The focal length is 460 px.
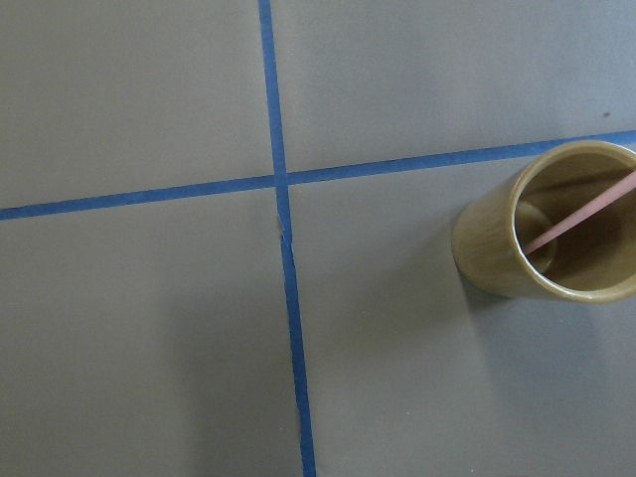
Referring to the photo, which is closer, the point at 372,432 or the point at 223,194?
the point at 372,432

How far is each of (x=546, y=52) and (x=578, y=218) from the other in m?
0.175

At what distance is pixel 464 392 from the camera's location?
353 millimetres

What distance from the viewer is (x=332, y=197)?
0.372 m

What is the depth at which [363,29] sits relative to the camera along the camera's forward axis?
1.253 feet

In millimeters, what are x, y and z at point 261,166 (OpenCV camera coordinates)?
(-47, -58, 378)

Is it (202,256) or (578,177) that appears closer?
(578,177)

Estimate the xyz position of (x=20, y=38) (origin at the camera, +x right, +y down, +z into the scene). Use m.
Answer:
(-0.263, -0.175, 0.402)

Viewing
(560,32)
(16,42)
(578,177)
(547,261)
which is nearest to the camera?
(578,177)

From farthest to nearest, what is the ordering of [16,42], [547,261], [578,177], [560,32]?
[16,42] > [560,32] > [547,261] > [578,177]

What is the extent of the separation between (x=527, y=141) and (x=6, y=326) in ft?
1.483

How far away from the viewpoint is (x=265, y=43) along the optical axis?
0.387 meters

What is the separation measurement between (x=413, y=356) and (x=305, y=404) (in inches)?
3.65

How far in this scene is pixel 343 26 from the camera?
0.383m

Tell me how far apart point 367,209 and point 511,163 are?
120 millimetres

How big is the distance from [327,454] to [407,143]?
253 millimetres

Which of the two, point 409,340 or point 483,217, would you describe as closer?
point 483,217

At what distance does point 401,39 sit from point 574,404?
318mm

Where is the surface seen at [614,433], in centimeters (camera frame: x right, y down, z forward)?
(22.1, 14.8, 34.3)

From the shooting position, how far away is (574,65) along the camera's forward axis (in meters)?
0.368

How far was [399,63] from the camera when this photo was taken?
377 millimetres

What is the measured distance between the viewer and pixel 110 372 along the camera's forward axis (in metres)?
0.372

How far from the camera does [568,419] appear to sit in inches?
13.61
